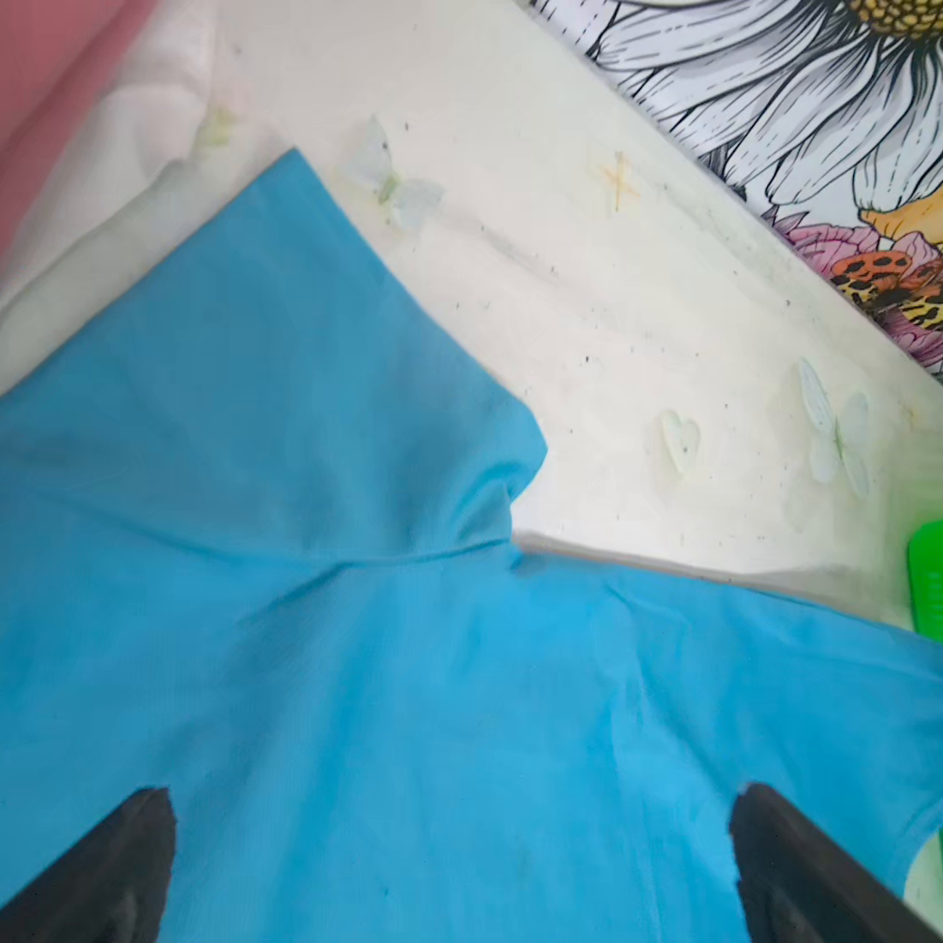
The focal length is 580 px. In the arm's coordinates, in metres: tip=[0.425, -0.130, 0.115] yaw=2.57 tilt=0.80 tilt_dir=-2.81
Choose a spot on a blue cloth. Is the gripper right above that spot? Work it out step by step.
Blue cloth: at (228, 601)
Spot straight below the gripper: (282, 707)
Offset right in the image ≈ -0.016 m
Offset up in the image ≈ 0.031 m
Image right, in the arm's axes = (cos(yaw), sin(yaw)) = (cos(2.57), sin(2.57)) = (-0.841, 0.541)
Image up, in the arm's axes = (-sin(yaw), cos(yaw)) = (-0.541, -0.841)
Move = offset right × image right + offset up × image up = -0.016 × (-0.841, 0.541) + 0.031 × (-0.541, -0.841) = (-0.003, -0.035) m
Goal = tip + move = (0.425, -0.130) + (-0.003, -0.035) = (0.422, -0.165) m
Distance to move = √((-0.003)² + (-0.035)²) = 0.035 m
Lined up (within 0.02 m)? 0.035 ≥ 0.02, so no
